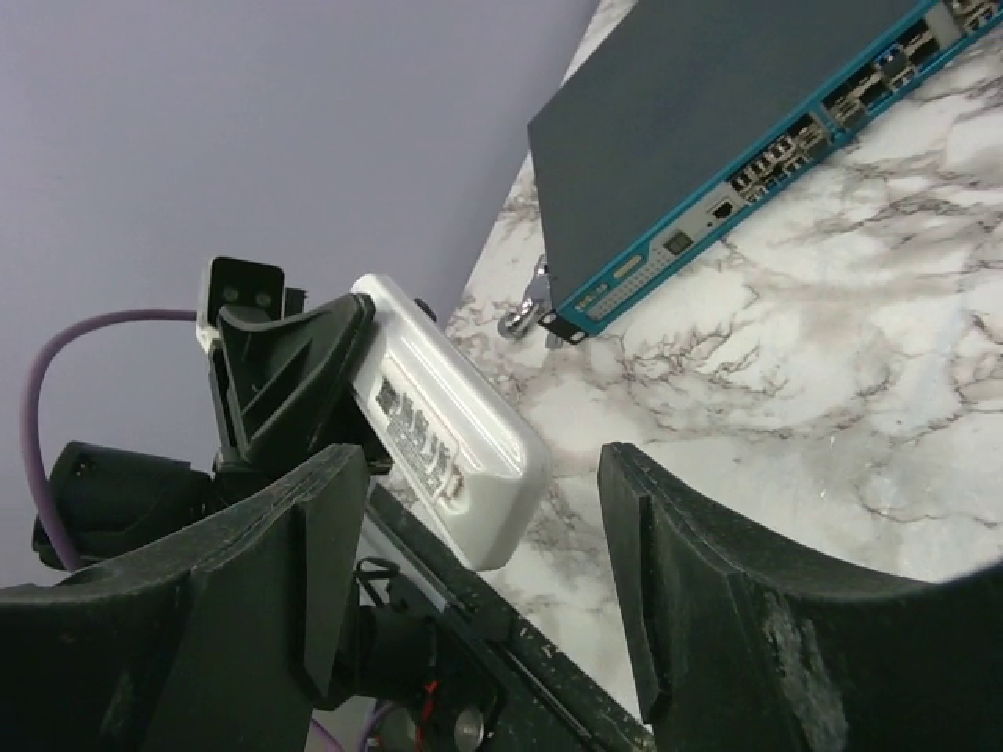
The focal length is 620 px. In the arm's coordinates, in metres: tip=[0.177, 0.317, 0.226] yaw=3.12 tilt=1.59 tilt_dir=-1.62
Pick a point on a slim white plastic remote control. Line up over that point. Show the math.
Slim white plastic remote control: at (475, 462)
Going straight down, the gripper lands at: (884, 646)
Offset right in the picture ≈ -0.023 m
Offset up in the picture ≈ 0.018 m
Picture right, in the arm's axes = (cos(yaw), sin(yaw)) = (cos(3.12), sin(3.12)) = (-1.000, 0.022)
Picture up, in the arm's axes = (-sin(yaw), cos(yaw)) = (-0.022, -1.000)
Move = offset right * picture right + offset up * picture up = -0.023 * (-1.000, 0.022) + 0.018 * (-0.022, -1.000) = (0.023, -0.019) m
Goal = tip + move = (0.177, 0.317) + (0.023, -0.019) = (0.200, 0.298) m
Length of the move = sqrt(0.023^2 + (-0.019)^2) = 0.030 m
Already lined up (within 0.02 m)? 0.030 >= 0.02, so no
